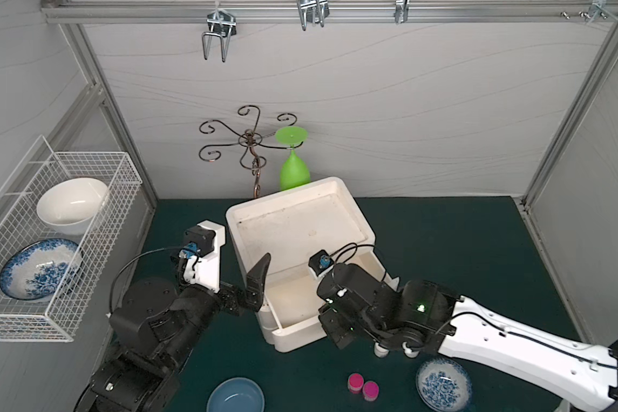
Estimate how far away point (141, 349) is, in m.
0.439
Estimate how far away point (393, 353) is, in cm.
91.3
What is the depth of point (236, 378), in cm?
84.6
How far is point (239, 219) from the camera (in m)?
0.853
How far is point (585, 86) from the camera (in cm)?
97.4
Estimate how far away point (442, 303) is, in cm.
48.5
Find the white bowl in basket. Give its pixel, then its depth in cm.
(70, 206), 74.7 cm
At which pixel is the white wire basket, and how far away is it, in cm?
(27, 262), 64.8 cm
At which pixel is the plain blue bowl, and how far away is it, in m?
(235, 406), 0.821 m
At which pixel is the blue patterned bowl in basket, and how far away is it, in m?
(42, 269), 0.663 m
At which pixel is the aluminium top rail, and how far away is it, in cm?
(340, 11), 81.3 cm
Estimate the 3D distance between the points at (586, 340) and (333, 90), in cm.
89.9
